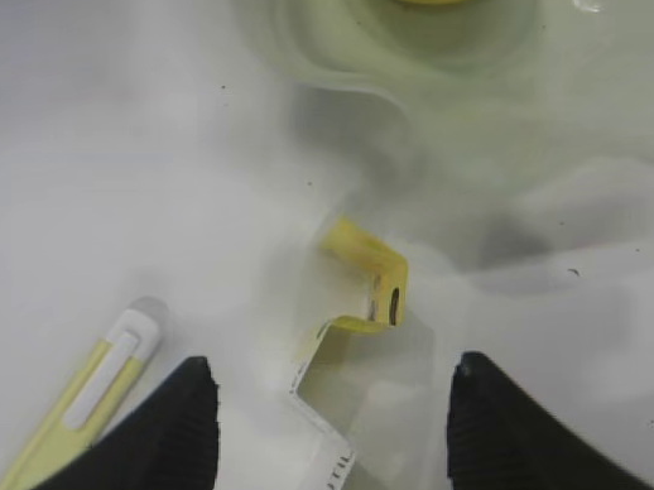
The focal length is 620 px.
**How far away does the waste paper near (337, 479) sit from the point where this was shot? (Unit: inches)**
7.8 in

**Quick one: depth of the surface at (78, 196)? (Unit: inches)**
8.0 in

**Along the viewing direction, how far away is the surface at (543, 393)? (Unit: inches)**
8.9 in

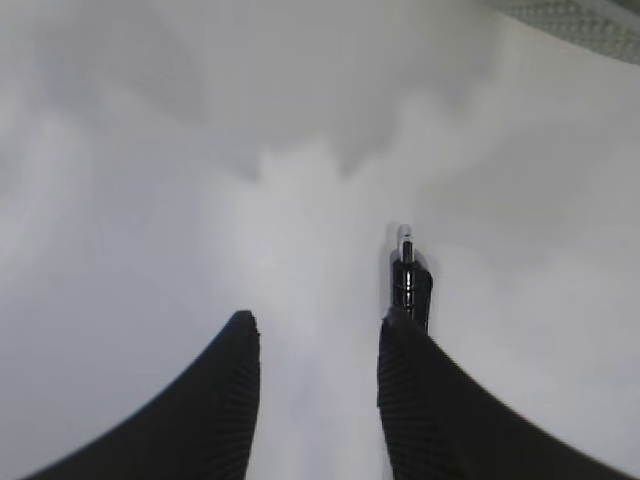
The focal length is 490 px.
**How far away does the pen near (409, 275) sit from the point where this was shot? (Unit: inches)**
7.6 in

**Quick one: depth of the surface at (620, 235)? (Unit: inches)**
8.1 in

**Along the viewing direction, how far away is the surface at (516, 61)? (Unit: inches)**
7.2 in

